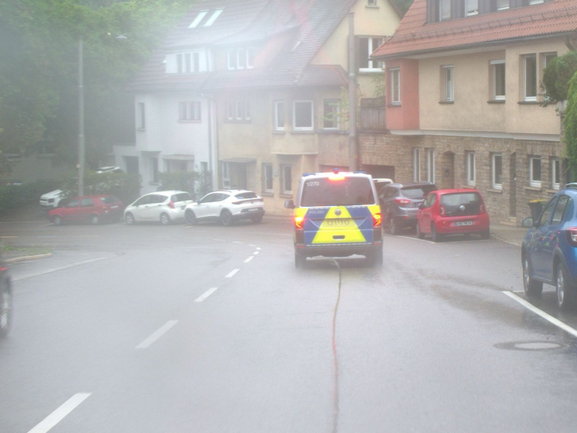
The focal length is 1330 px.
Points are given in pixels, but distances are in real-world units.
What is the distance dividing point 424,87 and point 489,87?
19.0 ft

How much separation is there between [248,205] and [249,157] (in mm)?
6032

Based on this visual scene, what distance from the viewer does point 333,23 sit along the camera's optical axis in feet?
197

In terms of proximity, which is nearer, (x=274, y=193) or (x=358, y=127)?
(x=358, y=127)

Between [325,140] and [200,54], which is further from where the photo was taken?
[200,54]

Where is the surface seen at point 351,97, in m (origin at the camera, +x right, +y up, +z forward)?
(2.77, 5.20, 58.52)

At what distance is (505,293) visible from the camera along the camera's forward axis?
1974 cm

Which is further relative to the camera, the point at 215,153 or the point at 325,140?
the point at 215,153

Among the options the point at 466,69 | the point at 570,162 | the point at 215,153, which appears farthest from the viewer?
the point at 215,153

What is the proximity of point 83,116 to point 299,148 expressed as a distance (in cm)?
2364

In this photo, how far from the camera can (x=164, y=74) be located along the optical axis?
70736mm

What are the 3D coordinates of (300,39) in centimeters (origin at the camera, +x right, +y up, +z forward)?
(57, 814, 6138)

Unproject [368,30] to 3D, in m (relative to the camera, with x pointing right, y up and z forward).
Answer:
(3.58, 8.24, 59.30)

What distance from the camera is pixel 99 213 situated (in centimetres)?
6458

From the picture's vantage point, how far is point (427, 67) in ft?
164

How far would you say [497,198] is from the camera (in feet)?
147

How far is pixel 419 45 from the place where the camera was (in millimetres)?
49752

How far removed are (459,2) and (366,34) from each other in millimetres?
11313

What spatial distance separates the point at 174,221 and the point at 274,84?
27.0 feet

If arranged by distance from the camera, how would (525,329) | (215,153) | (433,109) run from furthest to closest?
(215,153) → (433,109) → (525,329)

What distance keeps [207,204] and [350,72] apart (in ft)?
28.2

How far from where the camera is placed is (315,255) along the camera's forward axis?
87.5ft

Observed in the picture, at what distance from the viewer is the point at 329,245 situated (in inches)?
1047
